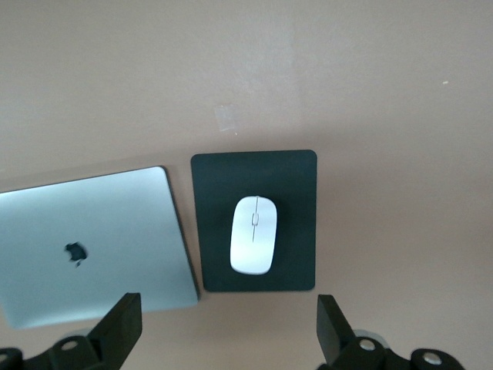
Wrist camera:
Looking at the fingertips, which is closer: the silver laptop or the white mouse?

the white mouse

